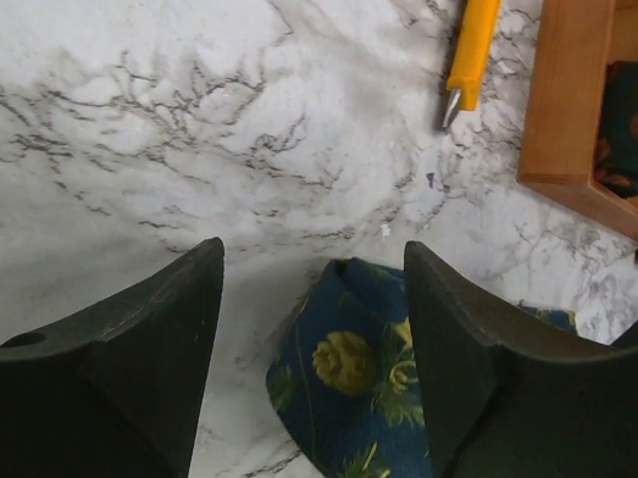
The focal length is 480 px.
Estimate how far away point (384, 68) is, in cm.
23.8
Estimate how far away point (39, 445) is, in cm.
6.0
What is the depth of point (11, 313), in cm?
13.5
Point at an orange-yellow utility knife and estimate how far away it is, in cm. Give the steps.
Pixel: (478, 26)
Edges: (466, 7), (496, 14)
Size in the image = √((496 - 466)² + (14 - 7)²) = 31 px
Physical size ≈ 1.8 cm
Distance = focal length × physical size / size in the image = 480 × 1.8 / 31 = 27.9 cm
